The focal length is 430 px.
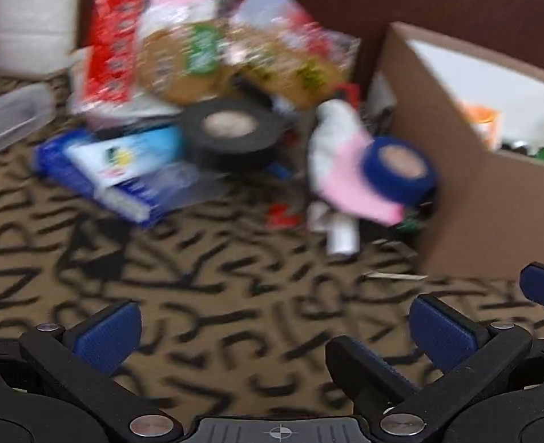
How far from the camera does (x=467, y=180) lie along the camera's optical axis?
265 millimetres

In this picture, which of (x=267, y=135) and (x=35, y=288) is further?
(x=267, y=135)

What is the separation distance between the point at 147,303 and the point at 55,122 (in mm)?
226

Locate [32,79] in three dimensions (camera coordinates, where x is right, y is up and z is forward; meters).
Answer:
(-0.284, 0.163, 0.426)

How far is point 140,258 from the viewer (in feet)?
0.877

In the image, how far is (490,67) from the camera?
0.462 meters

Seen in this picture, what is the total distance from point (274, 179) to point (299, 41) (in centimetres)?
15.9

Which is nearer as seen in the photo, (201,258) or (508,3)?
(201,258)

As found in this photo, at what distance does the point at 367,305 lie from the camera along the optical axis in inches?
10.90

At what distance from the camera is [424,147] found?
13.12 inches

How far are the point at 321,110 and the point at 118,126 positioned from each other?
0.167 m

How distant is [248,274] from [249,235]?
0.039 metres

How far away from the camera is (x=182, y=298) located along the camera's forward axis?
251 millimetres

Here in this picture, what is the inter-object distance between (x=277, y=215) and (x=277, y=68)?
5.36 inches

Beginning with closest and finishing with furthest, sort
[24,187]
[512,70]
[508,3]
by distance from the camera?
[24,187], [508,3], [512,70]

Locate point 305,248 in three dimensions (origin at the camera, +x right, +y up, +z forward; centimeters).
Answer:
(2.4, -1.9, 30.8)

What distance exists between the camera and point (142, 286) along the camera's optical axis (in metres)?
0.251

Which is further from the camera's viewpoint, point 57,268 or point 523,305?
point 523,305

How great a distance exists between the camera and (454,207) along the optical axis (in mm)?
278

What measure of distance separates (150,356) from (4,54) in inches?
18.79

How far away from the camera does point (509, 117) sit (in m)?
0.510

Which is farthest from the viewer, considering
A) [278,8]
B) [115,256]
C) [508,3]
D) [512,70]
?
[512,70]

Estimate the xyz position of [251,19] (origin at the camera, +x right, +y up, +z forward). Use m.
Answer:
(-0.019, 0.186, 0.363)
